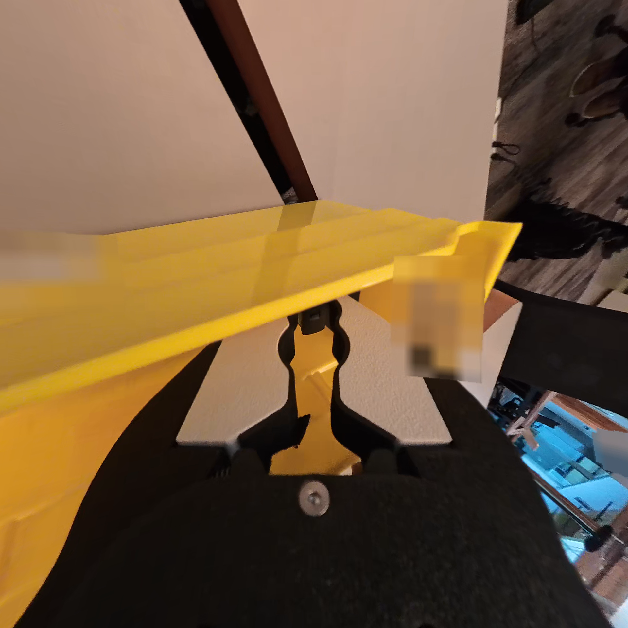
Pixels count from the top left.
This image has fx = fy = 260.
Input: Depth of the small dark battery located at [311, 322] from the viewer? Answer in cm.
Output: ~12.9 cm
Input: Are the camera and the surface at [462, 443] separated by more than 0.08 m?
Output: no
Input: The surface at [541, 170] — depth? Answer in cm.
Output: ~164.7 cm
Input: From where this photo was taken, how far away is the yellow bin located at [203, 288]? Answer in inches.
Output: ~2.3 in
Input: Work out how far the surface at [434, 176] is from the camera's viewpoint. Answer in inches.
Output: ~7.8 in
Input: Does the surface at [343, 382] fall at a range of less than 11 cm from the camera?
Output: yes
